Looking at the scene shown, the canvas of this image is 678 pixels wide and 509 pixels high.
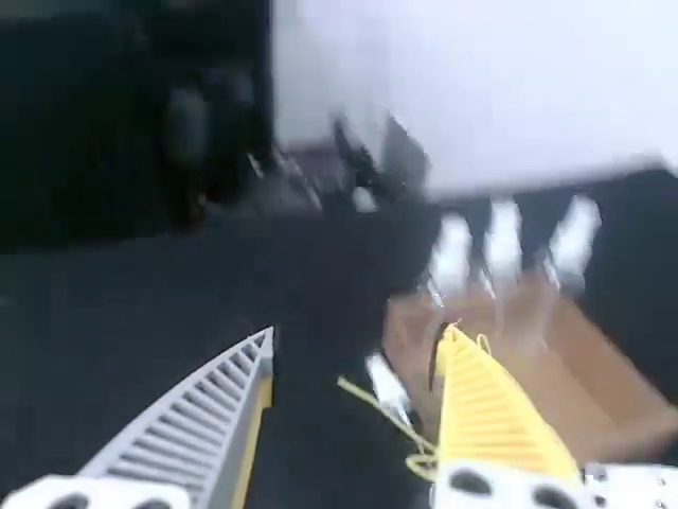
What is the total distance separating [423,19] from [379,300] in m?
1.020

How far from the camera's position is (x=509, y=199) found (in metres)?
0.608

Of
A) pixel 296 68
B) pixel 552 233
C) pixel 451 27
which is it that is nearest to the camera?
pixel 552 233

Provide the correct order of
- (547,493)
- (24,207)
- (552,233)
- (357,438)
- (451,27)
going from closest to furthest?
1. (547,493)
2. (357,438)
3. (552,233)
4. (24,207)
5. (451,27)

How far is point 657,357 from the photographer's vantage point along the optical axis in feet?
1.487

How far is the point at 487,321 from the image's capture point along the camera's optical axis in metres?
0.440

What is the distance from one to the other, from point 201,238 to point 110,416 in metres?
0.205

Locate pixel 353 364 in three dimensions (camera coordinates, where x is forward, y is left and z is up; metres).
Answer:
(0.409, -0.022, -0.099)

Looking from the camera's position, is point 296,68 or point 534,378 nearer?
point 534,378

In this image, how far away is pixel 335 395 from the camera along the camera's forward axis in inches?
15.28

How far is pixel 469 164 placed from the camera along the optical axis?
121.8 cm

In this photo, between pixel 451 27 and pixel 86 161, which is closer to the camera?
pixel 86 161

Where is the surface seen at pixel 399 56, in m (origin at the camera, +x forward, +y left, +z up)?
(1.375, -0.208, 0.544)

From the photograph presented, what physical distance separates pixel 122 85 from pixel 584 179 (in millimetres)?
639

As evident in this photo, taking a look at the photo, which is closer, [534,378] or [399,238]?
[534,378]

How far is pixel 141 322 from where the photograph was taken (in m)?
0.429

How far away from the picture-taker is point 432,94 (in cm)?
128.6

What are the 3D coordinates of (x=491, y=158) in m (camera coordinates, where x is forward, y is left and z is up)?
(1.139, -0.387, 0.211)

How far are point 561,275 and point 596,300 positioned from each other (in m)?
0.129

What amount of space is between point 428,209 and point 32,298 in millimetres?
424

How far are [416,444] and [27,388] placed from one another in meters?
0.305

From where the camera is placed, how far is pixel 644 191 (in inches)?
26.30

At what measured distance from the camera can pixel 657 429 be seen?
13.76 inches
